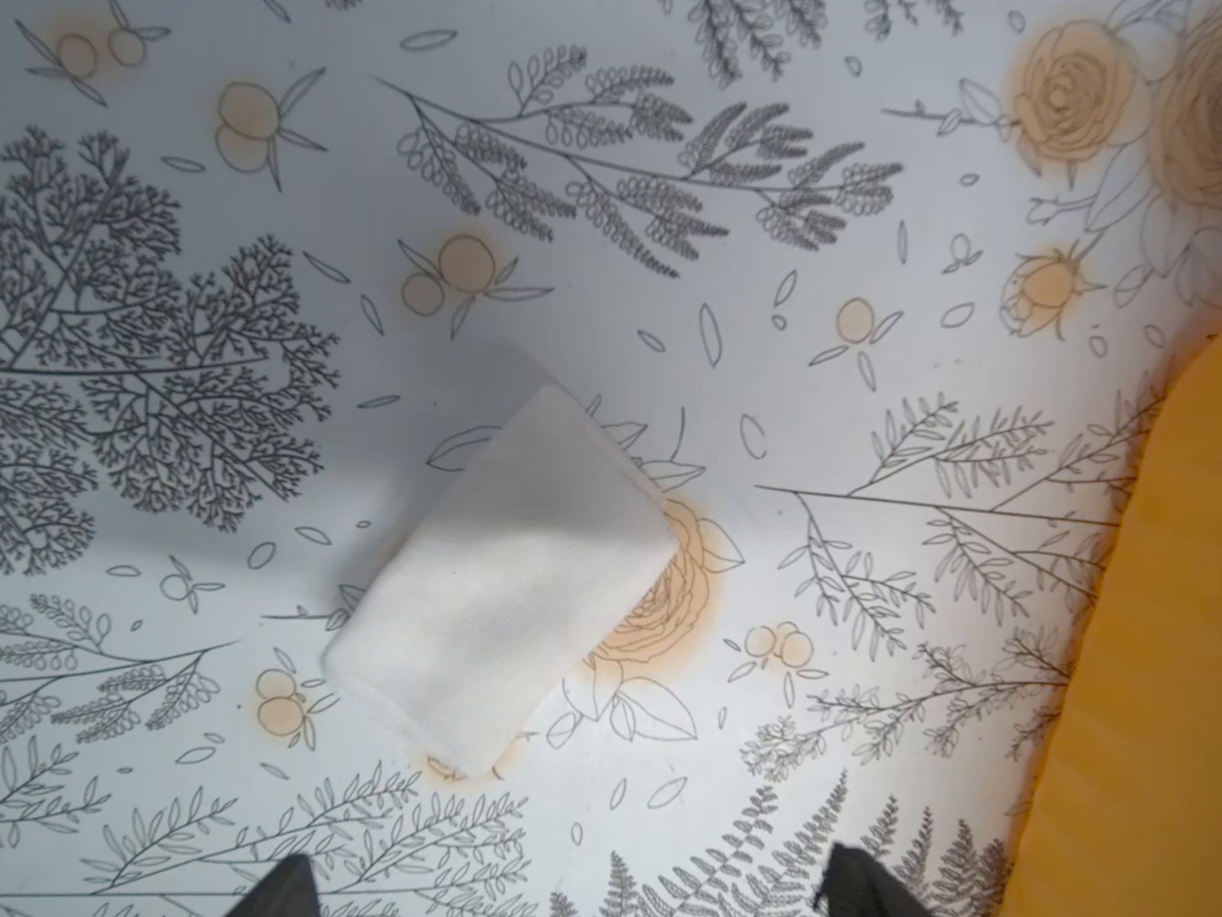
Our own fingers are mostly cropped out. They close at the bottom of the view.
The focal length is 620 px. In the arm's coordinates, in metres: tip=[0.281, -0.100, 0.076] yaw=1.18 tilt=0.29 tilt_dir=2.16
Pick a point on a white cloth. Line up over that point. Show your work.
White cloth: pixel (506, 592)
Going straight down, the gripper lands at: (528, 695)
Error right in the picture ≈ -0.005 m
Error up in the picture ≈ 0.025 m
Picture right, in the arm's axes = (cos(yaw), sin(yaw)) = (cos(1.18), sin(1.18)) = (0.381, 0.925)
Picture up, in the arm's axes = (-sin(yaw), cos(yaw)) = (-0.925, 0.381)
Move = error right × picture right + error up × picture up = -0.005 × (0.381, 0.925) + 0.025 × (-0.925, 0.381) = (-0.025, 0.005) m
New position = tip + move = (0.281, -0.100) + (-0.025, 0.005) = (0.256, -0.095) m
Distance to move = √((-0.025)² + 0.005²) = 0.025 m
Already lined up (within 0.02 m)? 0.025 ≥ 0.02, so no
